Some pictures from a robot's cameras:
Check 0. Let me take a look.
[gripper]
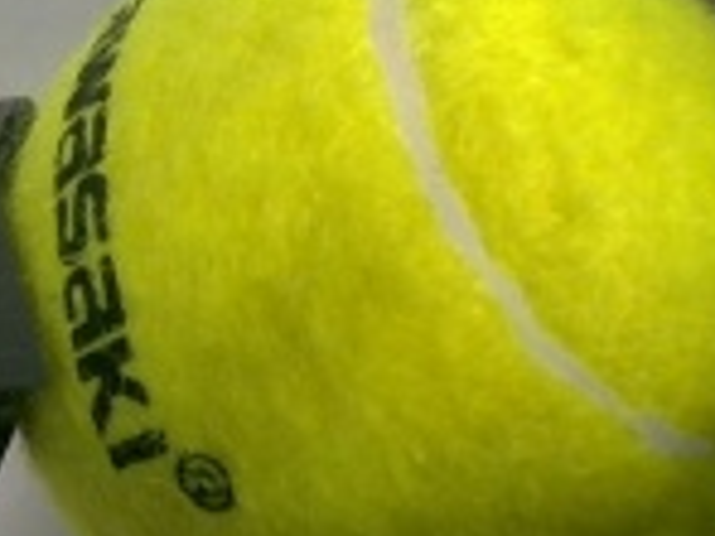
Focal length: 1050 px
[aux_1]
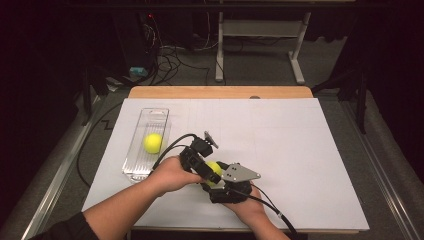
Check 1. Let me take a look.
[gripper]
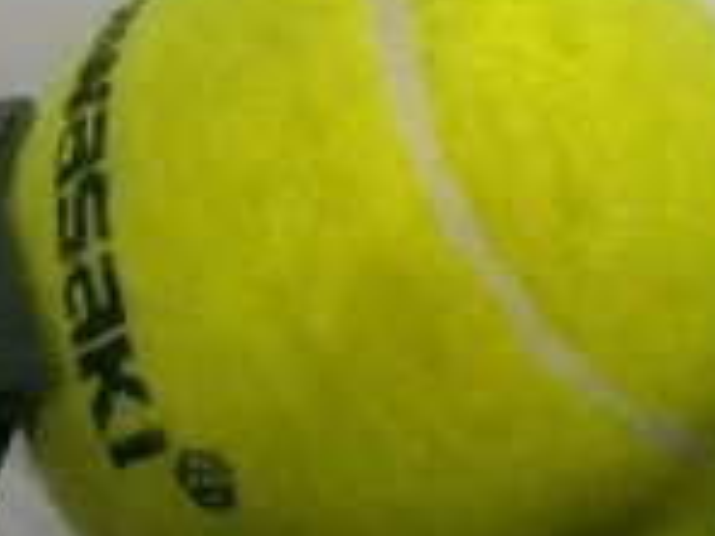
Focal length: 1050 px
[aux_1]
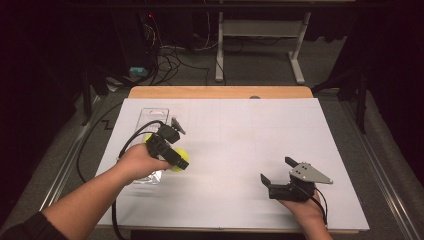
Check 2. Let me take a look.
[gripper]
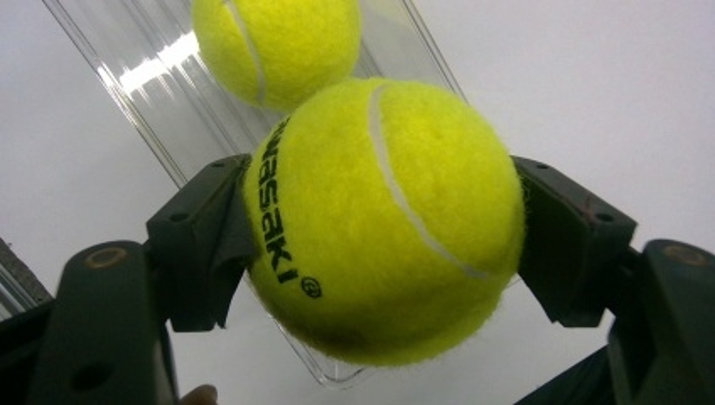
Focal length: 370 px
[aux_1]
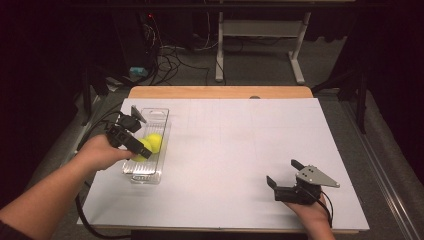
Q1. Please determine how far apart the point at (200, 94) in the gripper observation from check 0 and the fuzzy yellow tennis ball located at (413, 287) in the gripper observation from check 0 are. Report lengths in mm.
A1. About 18 mm.

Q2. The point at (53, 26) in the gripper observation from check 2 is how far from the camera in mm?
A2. I'd estimate 176 mm.

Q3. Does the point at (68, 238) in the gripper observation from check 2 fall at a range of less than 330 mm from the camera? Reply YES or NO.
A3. YES

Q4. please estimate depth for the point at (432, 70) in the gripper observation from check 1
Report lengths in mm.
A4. Roughly 58 mm.

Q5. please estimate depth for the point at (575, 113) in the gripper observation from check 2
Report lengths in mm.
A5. 207 mm, roughly.

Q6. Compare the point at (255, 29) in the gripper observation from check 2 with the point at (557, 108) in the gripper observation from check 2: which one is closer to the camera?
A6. It's the point at (255, 29) in the gripper observation from check 2.

